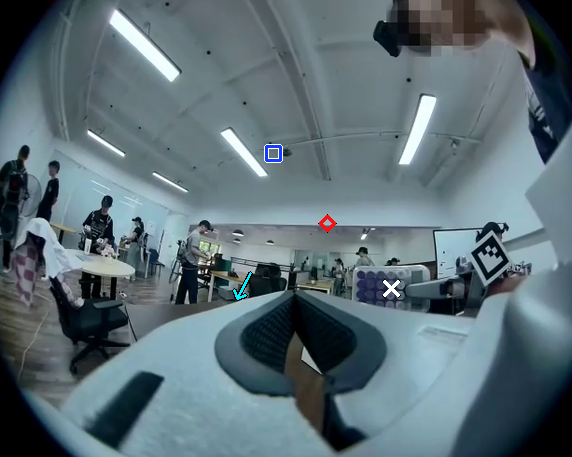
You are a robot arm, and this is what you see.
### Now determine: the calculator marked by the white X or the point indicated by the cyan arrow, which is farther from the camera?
The point indicated by the cyan arrow is further.

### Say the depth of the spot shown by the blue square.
About 308 centimeters.

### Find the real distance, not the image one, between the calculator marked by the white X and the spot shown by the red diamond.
approx 308 centimeters

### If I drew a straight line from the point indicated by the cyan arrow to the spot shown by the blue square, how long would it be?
Somewhere around 378 centimeters.

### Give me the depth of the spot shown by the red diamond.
I'd say 319 centimeters.

